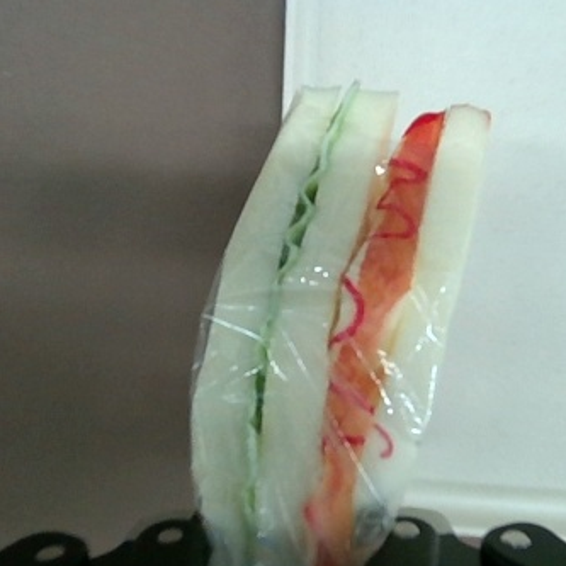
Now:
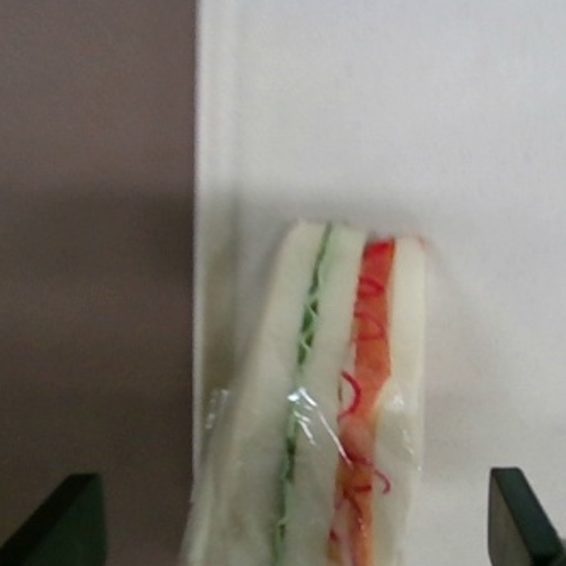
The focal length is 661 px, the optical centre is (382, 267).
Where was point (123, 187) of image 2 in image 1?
[211, 98]
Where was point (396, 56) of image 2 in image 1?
out of view
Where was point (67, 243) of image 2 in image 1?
[158, 152]
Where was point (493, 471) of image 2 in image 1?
on the gripper
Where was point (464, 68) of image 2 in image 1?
out of view
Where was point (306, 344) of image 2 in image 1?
moved
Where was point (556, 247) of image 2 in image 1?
out of view
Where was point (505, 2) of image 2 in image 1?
out of view
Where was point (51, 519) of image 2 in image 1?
on the gripper
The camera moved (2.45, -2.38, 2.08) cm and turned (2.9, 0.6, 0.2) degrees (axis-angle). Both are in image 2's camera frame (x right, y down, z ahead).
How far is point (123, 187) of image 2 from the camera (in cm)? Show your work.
In image 1: (211, 98)
Lens distortion: small
Corrected for the turn = (211, 98) rotated by (-2.9, -0.6, -0.2) degrees = (205, 133)
Shift in x = 205 - 123 = 82 px
Pixels from centre = 205 - 382 = -177 px
Depth = (focal length * move right - pixels from centre * move ahead) / shift = (661 * 2.45 - (-177) * 2.08) / 82 = (1619.45 - (-368.16)) / 82 = 1987.61 / 82 = 24.2 cm
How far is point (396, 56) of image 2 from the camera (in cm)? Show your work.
In image 1: out of view, so can't triangulate
Depth by eye ≈ 22.4 cm
